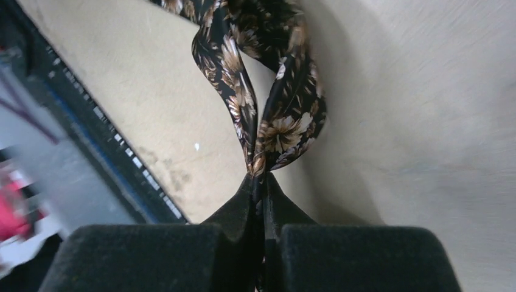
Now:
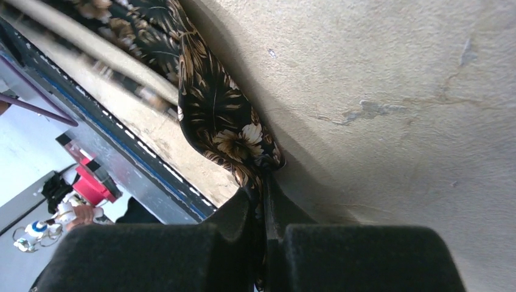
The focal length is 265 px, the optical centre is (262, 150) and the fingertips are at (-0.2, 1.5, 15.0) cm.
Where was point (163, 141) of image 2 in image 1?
[185, 173]
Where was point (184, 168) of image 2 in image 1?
[193, 202]
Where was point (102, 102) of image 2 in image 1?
[122, 126]
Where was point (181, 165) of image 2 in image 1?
[191, 198]
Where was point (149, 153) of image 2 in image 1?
[152, 184]
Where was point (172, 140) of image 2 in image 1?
[200, 173]
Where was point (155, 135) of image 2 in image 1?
[178, 166]
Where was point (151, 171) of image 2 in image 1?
[140, 203]
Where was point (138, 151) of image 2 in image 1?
[135, 180]
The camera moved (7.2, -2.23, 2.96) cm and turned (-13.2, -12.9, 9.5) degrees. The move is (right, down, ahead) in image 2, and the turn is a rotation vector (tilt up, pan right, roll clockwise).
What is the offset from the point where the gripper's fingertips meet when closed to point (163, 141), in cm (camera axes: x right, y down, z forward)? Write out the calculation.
Same point in image 1: (185, 173)
Lens distortion: small
Corrected for the turn = (185, 173) rotated by (13.2, 12.9, -9.5) degrees = (246, 119)
Shift in x = 246 - 163 = 83 px
Pixels from centre = 246 - 262 = -16 px
Depth = (focal length * move right - pixels from centre * move ahead) / shift = (265 * 7.2 - (-16) * 2.96) / 83 = (1908 - (-47.36)) / 83 = 1955.36 / 83 = 23.6 cm
Right of the camera = (x - centre x) * depth / focal length = (163 - 262) * 23.6 / 265 = -8.8 cm
Down from the camera = (y - centre y) * depth / focal length = (141 - 150) * 23.6 / 265 = -0.8 cm
Offset = (right, down, depth) - fingertips = (-8.8, -0.8, 23.6) - (-0.2, 1.5, 15.0) = (-8.6, -2.3, 8.6) cm
Between the fingers? no
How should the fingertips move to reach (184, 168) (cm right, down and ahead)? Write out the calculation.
Same point in image 1: (193, 202)
Lens distortion: small
Corrected for the turn = (193, 202) rotated by (13.2, 12.9, -9.5) degrees = (259, 145)
Shift in x = 259 - 184 = 75 px
Pixels from centre = 259 - 262 = -3 px
Depth = (focal length * move right - pixels from centre * move ahead) / shift = (265 * 7.2 - (-3) * 2.96) / 75 = (1908 - (-8.88)) / 75 = 1916.88 / 75 = 25.6 cm
Right of the camera = (x - centre x) * depth / focal length = (184 - 262) * 25.6 / 265 = -7.5 cm
Down from the camera = (y - centre y) * depth / focal length = (168 - 150) * 25.6 / 265 = 1.7 cm
Offset = (right, down, depth) - fingertips = (-7.5, 1.7, 25.6) - (-0.2, 1.5, 15.0) = (-7.3, 0.2, 10.6) cm
Between the fingers? no
